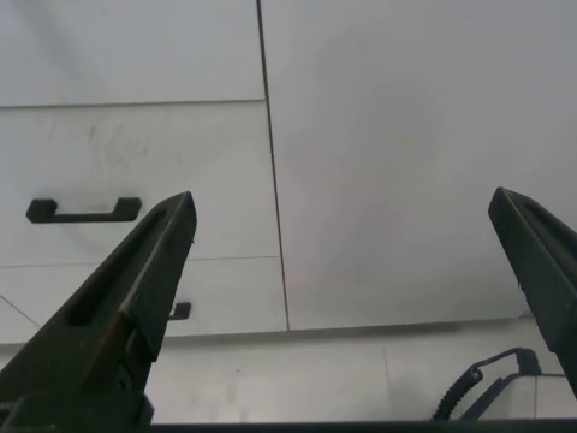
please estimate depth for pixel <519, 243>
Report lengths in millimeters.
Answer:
106 millimeters
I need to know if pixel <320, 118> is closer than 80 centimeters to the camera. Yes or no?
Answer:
yes
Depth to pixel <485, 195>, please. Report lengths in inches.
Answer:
15.8 inches
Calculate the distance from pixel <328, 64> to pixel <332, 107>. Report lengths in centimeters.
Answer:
3.8 centimeters
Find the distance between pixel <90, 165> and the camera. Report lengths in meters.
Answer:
0.363 meters
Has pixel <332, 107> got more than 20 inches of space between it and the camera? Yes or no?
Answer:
no
